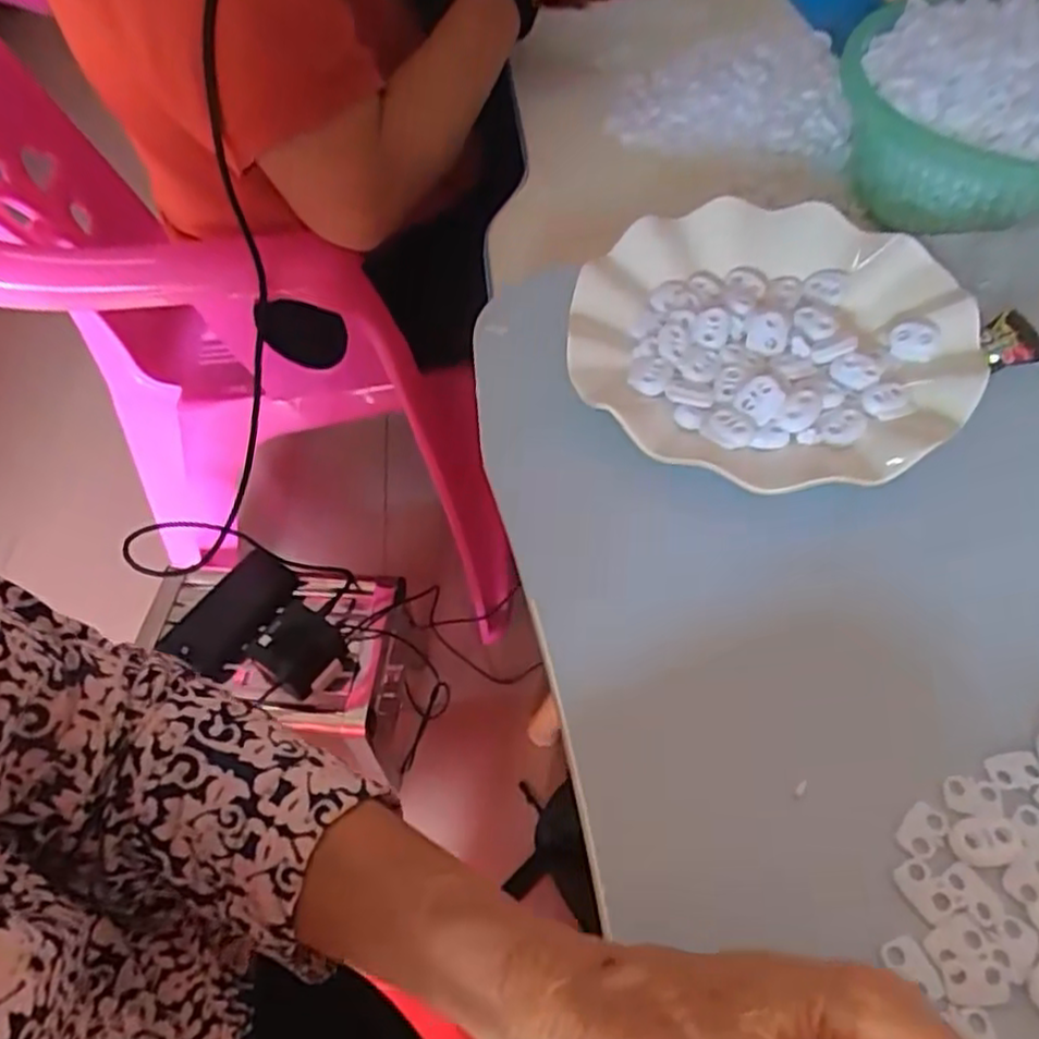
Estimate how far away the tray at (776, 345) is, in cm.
36.7
